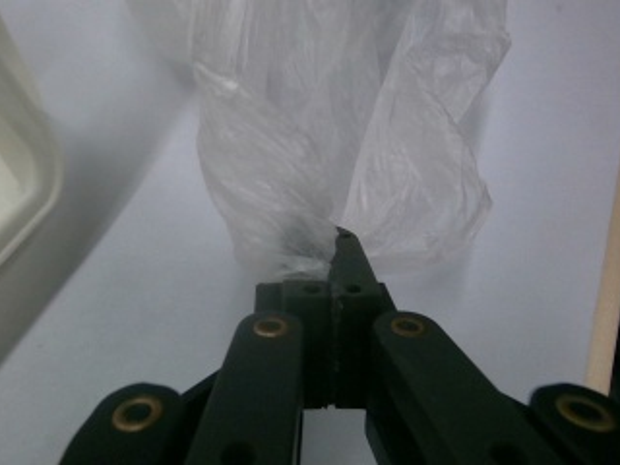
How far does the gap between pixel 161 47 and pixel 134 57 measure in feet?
0.038

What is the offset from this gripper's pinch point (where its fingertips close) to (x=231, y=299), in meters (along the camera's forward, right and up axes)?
(0.009, -0.023, -0.012)

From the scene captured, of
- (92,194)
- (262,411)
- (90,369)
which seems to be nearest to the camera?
(262,411)

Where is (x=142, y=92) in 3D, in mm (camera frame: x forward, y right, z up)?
(156, -64, 54)

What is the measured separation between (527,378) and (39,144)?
0.152m

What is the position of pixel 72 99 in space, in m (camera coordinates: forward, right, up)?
(0.150, -0.089, 0.050)

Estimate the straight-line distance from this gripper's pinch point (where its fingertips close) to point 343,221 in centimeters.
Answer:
1.5

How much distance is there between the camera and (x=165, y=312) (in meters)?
0.120

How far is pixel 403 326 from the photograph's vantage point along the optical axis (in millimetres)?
75

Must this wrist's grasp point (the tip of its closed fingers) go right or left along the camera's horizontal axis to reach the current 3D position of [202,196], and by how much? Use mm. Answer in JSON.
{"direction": "left", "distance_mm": 36}

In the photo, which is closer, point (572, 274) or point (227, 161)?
point (227, 161)

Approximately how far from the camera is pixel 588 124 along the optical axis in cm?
17.7

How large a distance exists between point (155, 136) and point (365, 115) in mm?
74

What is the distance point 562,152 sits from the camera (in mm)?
169

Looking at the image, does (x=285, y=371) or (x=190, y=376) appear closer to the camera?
(x=285, y=371)

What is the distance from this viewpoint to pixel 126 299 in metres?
0.120

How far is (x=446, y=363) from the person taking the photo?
6.4 cm

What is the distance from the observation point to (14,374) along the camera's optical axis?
0.350 ft

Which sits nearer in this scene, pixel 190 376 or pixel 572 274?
pixel 190 376

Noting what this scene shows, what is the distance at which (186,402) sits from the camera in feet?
0.194

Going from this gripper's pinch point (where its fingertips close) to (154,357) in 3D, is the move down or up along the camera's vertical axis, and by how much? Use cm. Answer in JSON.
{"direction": "down", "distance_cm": 2.7}

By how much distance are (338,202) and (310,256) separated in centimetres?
2.4

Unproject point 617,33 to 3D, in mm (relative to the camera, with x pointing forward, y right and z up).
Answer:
(204, 140, 91)

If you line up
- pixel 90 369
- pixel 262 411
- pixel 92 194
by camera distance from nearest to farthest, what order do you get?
1. pixel 262 411
2. pixel 90 369
3. pixel 92 194

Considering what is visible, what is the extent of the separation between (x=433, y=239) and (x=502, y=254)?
36 millimetres

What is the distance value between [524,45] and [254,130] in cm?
14.4

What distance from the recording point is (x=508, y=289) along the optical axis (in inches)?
5.50
